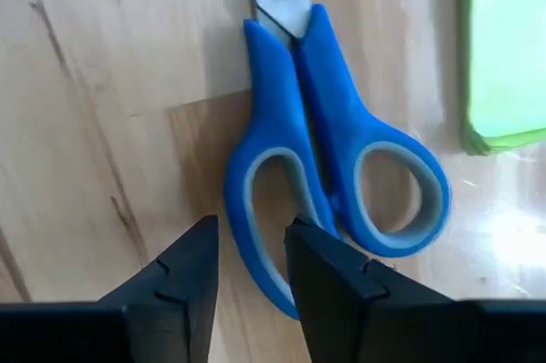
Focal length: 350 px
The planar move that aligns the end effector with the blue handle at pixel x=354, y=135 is 29 millimetres right and 28 millimetres up.
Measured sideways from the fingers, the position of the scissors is 12 millimetres right.
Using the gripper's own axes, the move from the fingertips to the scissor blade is 6 millimetres right, 64 millimetres up and 16 millimetres forward.
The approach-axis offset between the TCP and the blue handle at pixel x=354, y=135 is 8 millimetres.
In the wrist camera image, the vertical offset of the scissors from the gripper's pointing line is 46 millimetres up.
